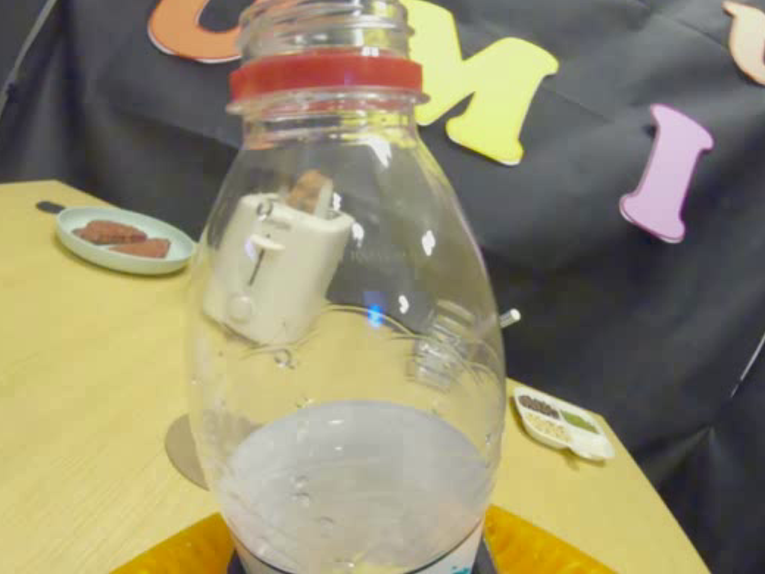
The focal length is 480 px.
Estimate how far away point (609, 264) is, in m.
0.765
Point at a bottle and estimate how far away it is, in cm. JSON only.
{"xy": [347, 386], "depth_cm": 7.5}
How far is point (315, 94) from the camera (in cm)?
7.1
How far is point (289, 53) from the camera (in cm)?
7.0
